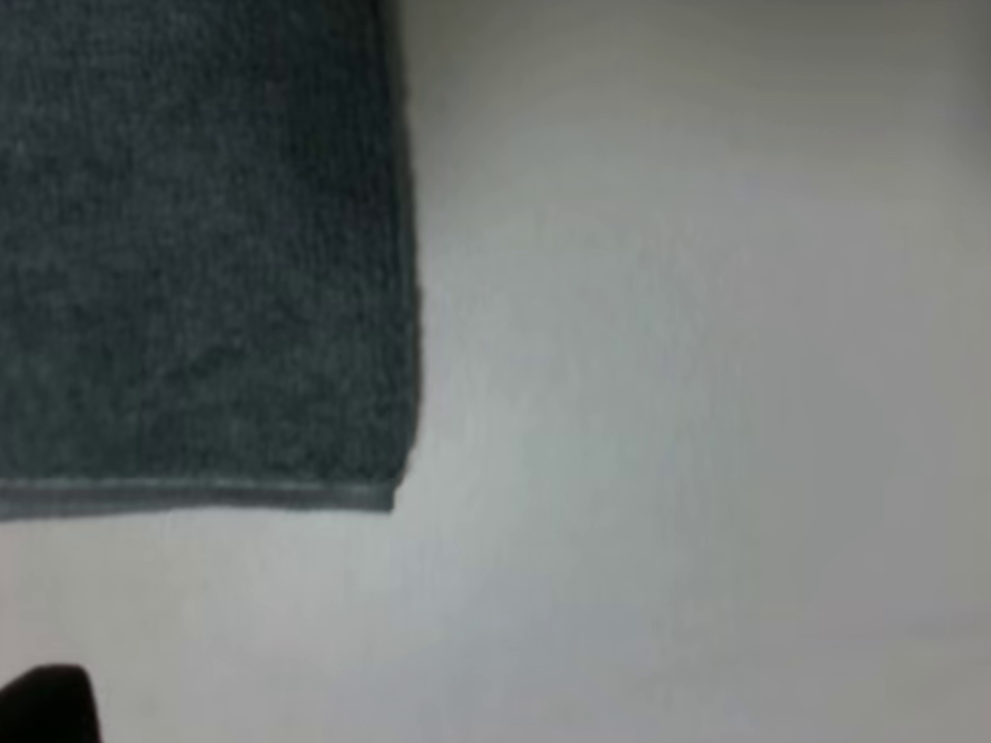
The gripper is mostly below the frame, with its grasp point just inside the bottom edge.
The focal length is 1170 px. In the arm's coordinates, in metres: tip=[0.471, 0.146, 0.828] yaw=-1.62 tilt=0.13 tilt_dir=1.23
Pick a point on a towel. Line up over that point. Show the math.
Towel: pixel (153, 235)
Where the gripper would land: (598, 446)
Error right in the picture ≈ -0.070 m
Error up in the picture ≈ 0.038 m
Picture right, in the arm's axes = (cos(yaw), sin(yaw)) = (cos(-1.62), sin(-1.62)) = (-0.049, -0.999)
Picture up, in the arm's axes = (-sin(yaw), cos(yaw)) = (0.999, -0.049)
Move = error right * picture right + error up * picture up = -0.070 * (-0.049, -0.999) + 0.038 * (0.999, -0.049) = (0.041, 0.068) m
New position = tip + move = (0.471, 0.146) + (0.041, 0.068) = (0.512, 0.214) m
Length of the move = sqrt(0.041^2 + 0.068^2) = 0.079 m
Lined up before moving (within 0.02 m)? 0.079 >= 0.02, so no
